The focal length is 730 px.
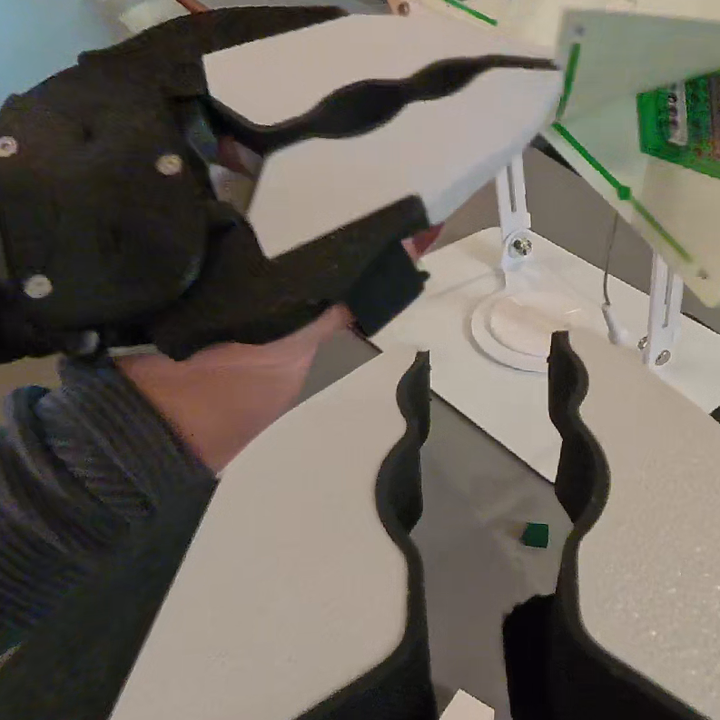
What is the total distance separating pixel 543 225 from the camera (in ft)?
1.795

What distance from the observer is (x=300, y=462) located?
0.324 ft

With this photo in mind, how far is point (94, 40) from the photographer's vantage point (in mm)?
762

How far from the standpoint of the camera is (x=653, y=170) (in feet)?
0.809

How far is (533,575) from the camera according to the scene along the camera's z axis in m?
0.315

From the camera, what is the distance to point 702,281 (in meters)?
0.237

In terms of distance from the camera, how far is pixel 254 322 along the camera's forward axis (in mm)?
183
